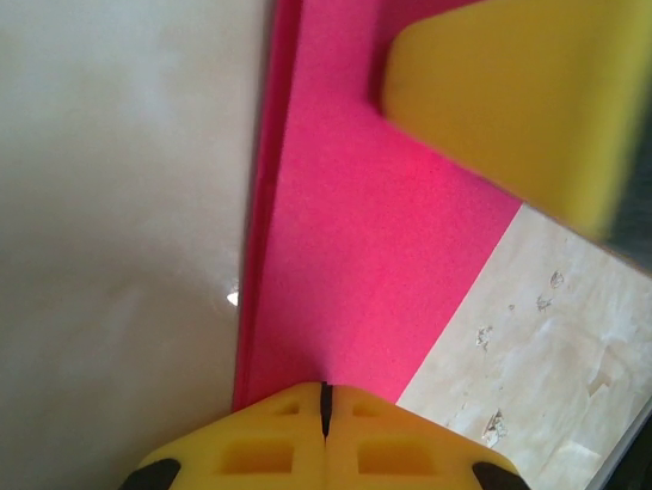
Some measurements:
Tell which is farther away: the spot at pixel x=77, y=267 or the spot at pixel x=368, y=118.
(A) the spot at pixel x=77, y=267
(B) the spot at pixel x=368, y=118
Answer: (B) the spot at pixel x=368, y=118
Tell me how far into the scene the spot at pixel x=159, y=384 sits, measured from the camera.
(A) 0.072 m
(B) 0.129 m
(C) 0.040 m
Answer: (A) 0.072 m
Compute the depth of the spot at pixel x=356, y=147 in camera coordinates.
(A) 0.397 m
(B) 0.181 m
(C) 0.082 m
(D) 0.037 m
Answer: (C) 0.082 m
